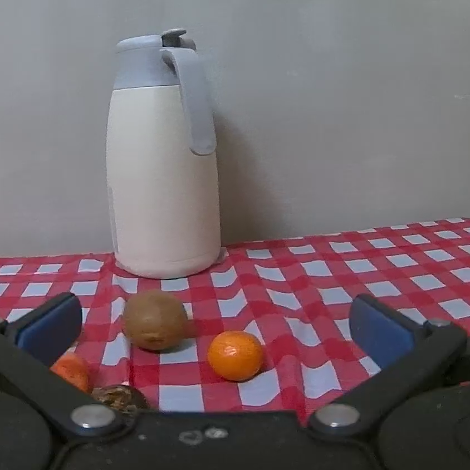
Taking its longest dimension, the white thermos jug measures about 25.4 cm.
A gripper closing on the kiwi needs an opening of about 5.3 cm.
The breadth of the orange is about 4.0 cm.
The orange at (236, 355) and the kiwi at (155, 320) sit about 7.0 cm from each other.
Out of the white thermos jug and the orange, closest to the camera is the orange.
